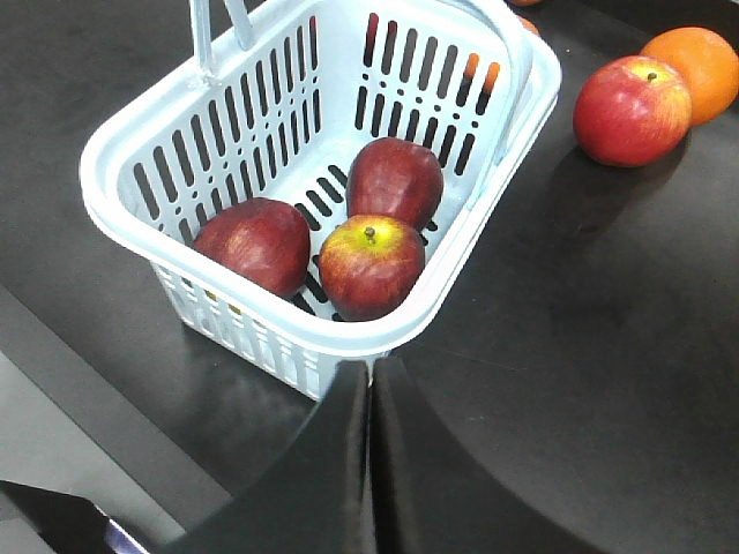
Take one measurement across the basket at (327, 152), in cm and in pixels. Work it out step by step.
Physical size ~ 19.8 cm
Edge pixels: (181, 65), (476, 242)
Apparent size = sqrt((476 - 181)**2 + (242 - 65)**2) = 344 px
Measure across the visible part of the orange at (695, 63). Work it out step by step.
Physical size ~ 9.0 cm
Edge pixels: (672, 30), (727, 108)
Apparent size = sqrt((727 - 672)**2 + (108 - 30)**2) = 95 px
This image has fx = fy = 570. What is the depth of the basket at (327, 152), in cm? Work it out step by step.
Distance from the camera = focal length * physical size / apparent size = 570 * 19.8 / 344 = 32.8 cm
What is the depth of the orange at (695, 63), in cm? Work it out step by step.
Distance from the camera = focal length * physical size / apparent size = 570 * 9.0 / 95 = 54.0 cm
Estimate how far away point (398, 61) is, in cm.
44.3
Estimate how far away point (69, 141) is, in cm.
50.1
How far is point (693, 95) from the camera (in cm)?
53.6
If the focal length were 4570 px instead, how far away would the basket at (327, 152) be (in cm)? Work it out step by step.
Distance from the camera = focal length * physical size / apparent size = 4570 * 19.8 / 344 = 263.0 cm
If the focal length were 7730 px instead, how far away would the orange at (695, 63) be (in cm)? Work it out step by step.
Distance from the camera = focal length * physical size / apparent size = 7730 * 9.0 / 95 = 732.3 cm
